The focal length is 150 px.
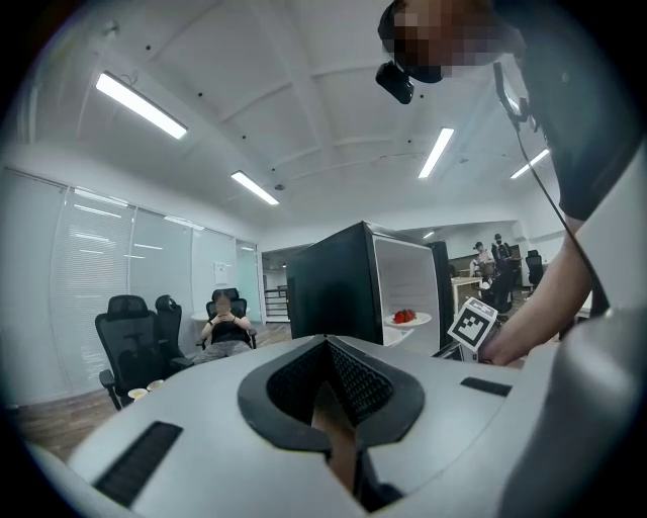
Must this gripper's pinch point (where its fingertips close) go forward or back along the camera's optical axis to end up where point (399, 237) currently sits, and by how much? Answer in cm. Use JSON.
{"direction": "forward", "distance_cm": 22.6}

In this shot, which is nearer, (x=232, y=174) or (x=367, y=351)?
(x=367, y=351)

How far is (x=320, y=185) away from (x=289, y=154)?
1257mm

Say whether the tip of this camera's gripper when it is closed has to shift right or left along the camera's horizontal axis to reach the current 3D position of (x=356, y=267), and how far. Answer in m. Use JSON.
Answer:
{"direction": "right", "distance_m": 0.050}

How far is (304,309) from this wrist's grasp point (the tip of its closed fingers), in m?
0.31

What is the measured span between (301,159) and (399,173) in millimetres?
2432

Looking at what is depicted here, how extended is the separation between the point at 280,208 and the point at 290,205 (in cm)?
32.4

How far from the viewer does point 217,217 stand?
2.99 metres

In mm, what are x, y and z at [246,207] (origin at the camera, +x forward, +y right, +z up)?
(3884, -2143, 1503)

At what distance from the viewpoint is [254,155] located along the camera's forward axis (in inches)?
102.48

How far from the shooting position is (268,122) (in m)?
1.97

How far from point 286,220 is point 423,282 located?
13.336 feet

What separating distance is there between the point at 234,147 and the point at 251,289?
337.4 cm

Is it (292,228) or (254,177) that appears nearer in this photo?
(254,177)

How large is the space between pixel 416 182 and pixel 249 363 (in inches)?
178.87

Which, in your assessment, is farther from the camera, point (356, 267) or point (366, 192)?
point (366, 192)

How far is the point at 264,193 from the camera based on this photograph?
8.826 ft

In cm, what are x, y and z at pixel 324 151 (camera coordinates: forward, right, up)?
(279.1, 1.7, 230.5)

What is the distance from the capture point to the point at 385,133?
2311 mm

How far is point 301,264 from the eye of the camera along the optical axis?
421mm

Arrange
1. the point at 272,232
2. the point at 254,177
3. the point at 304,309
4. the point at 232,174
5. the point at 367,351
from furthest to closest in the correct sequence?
the point at 272,232 → the point at 254,177 → the point at 232,174 → the point at 304,309 → the point at 367,351

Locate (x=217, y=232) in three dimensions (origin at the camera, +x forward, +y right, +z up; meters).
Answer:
(2.970, -2.323, 0.654)

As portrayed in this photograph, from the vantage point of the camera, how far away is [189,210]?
7.620 feet

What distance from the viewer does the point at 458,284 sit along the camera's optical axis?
8.600ft

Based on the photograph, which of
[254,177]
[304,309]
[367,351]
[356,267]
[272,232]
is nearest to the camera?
[367,351]

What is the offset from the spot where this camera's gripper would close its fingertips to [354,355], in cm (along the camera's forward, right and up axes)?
(-3.0, 1.0, -0.1)

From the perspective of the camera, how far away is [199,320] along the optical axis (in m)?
1.98
